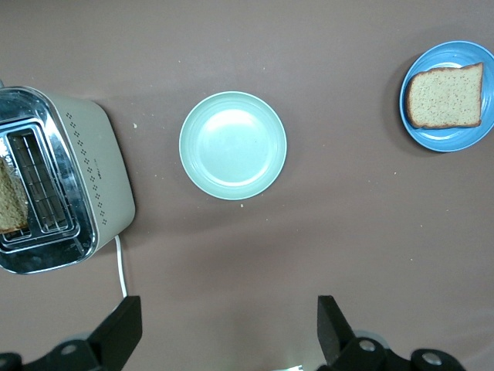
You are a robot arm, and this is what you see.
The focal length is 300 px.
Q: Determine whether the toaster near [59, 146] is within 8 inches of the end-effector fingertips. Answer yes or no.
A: No.
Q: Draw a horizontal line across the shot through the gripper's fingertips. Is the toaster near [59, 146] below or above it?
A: Above.
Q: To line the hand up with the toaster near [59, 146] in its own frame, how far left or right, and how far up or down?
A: Left: 9.5 inches and up: 3.8 inches.
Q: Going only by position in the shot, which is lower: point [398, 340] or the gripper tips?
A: Point [398, 340].
